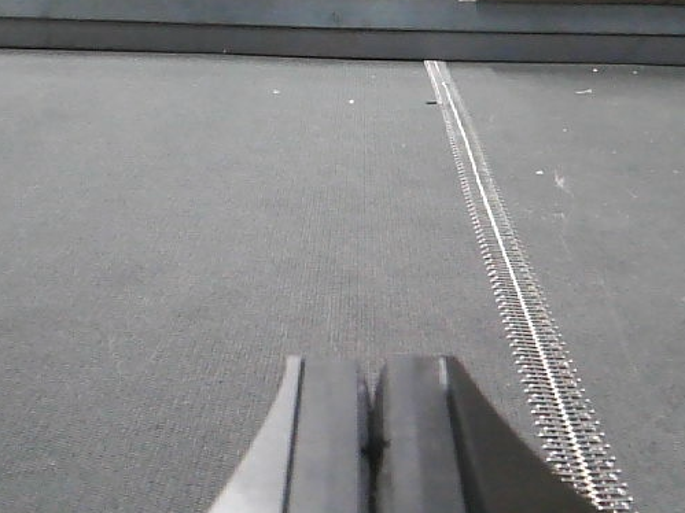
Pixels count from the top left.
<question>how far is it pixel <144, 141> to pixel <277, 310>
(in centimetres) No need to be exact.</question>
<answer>They're about 30 centimetres apart.</answer>
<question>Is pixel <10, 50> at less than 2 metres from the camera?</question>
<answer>yes</answer>
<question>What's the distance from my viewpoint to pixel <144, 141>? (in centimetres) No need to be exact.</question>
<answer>Close to 61 centimetres.</answer>
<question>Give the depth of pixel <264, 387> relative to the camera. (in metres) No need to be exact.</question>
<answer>I'd estimate 0.32 metres.</answer>
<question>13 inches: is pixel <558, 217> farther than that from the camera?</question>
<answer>yes</answer>
